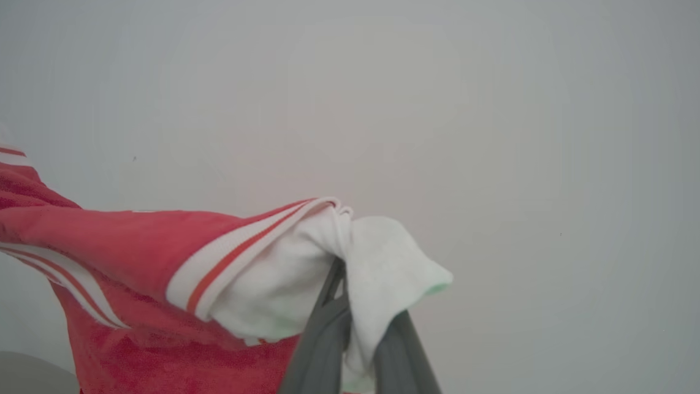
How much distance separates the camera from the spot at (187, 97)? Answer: Close to 388mm.
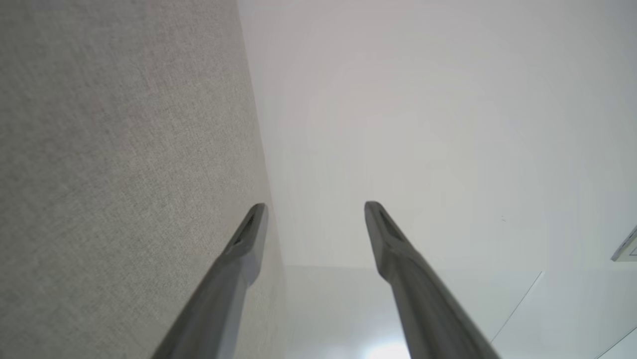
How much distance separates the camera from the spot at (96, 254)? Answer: Close to 128mm.
